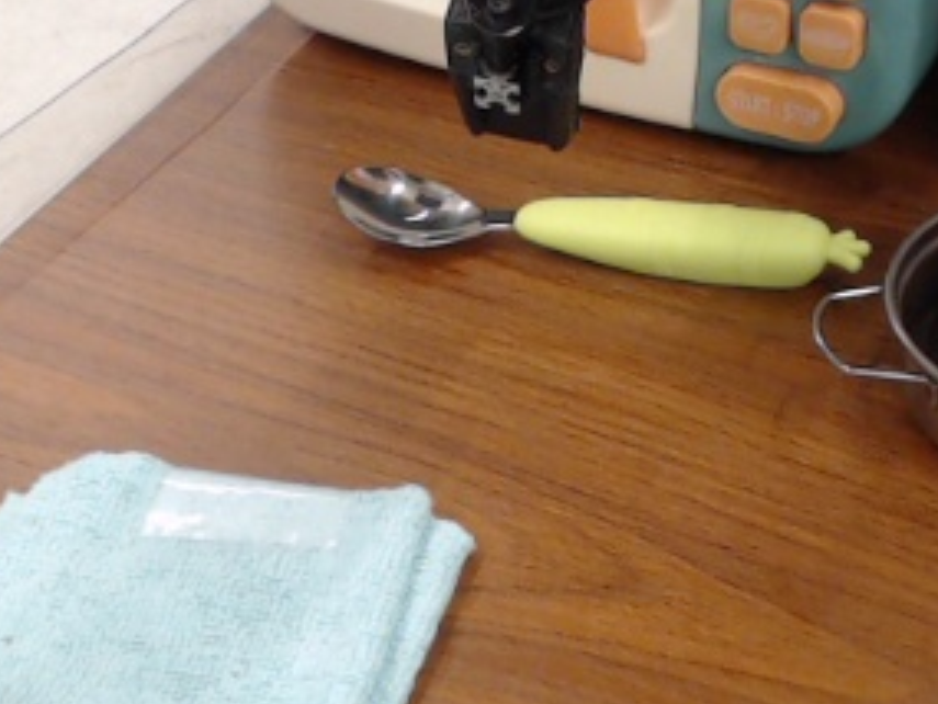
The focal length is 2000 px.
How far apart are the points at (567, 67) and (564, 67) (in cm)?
0.1
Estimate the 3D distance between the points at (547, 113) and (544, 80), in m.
0.03
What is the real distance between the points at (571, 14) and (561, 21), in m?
0.003
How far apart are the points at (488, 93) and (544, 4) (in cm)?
2.3
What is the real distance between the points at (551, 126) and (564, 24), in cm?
3.4
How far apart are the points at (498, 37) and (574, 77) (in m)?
0.04
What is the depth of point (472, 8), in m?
0.43
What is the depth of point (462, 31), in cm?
44.4
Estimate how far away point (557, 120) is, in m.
0.47
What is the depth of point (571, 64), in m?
0.45
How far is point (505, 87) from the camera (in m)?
0.44
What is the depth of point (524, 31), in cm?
44.0
